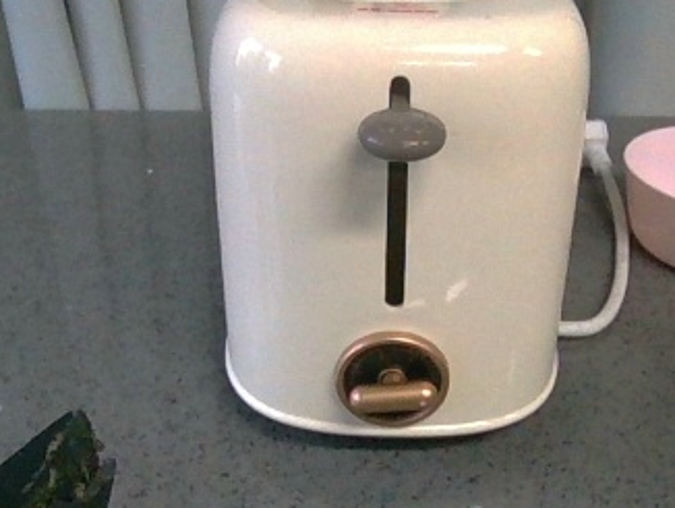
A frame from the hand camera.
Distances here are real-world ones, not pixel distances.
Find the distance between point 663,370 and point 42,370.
271 millimetres or so.
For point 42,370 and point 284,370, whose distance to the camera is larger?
Point 42,370, I'd say.
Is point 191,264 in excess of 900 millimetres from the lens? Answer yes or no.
no
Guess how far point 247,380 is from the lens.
312 millimetres, roughly.
